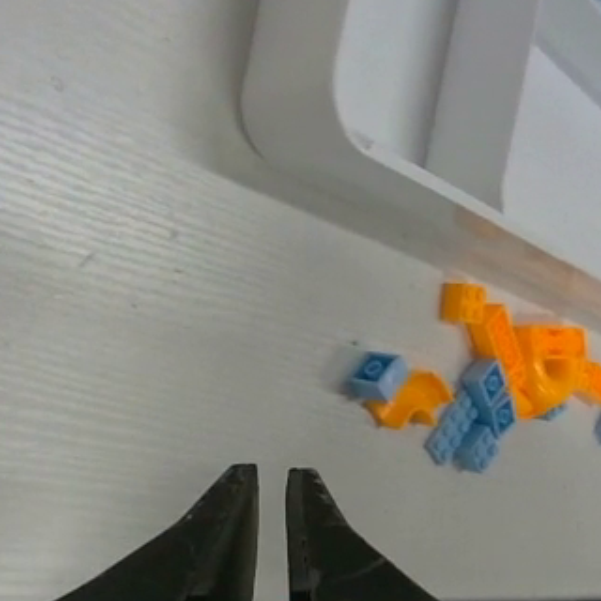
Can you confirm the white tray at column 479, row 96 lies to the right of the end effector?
Yes

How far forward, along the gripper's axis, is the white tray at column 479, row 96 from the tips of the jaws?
About 17.4 cm.

